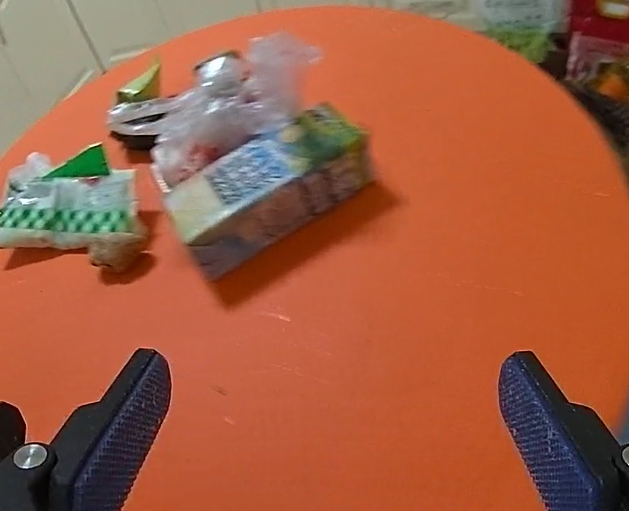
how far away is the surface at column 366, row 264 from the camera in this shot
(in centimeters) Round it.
about 26 centimeters
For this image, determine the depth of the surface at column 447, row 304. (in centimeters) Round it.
about 23 centimeters
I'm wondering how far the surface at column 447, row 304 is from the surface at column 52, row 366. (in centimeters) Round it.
about 23 centimeters
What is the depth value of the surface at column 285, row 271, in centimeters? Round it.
about 27 centimeters
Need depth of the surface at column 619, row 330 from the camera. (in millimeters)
about 202 millimeters
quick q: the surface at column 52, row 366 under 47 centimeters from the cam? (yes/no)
yes
